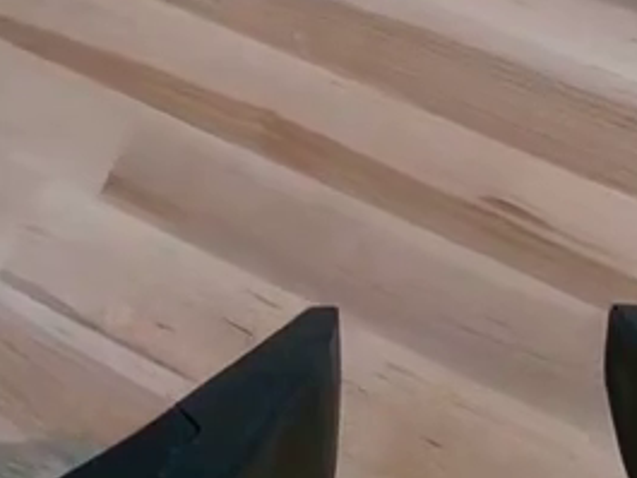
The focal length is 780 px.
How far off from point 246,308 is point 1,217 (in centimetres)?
11.2

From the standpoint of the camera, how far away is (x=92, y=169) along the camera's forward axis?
33.6cm

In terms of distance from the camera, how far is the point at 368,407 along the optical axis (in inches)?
11.64

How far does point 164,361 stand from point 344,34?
0.495 ft

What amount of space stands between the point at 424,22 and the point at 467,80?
3.2cm

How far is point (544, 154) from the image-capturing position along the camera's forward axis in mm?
301

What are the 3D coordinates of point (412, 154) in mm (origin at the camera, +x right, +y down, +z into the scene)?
(38, -34, 311)

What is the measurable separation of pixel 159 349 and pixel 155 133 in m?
0.089

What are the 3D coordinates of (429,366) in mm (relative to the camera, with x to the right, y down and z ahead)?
(42, 48, 294)

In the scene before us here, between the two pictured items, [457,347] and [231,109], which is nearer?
[457,347]

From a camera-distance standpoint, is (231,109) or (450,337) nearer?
(450,337)

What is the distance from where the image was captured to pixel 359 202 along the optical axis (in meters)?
0.311

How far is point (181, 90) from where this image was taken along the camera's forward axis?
0.335m

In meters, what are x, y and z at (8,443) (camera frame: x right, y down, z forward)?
(-0.114, 0.075, 0.308)

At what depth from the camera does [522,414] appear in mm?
284

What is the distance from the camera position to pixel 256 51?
0.332 metres

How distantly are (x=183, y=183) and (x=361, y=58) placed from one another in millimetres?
89

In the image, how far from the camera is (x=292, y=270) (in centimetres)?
31.1

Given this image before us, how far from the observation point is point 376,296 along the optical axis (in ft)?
0.994

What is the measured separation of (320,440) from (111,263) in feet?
0.820

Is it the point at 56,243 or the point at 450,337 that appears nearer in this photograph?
the point at 450,337
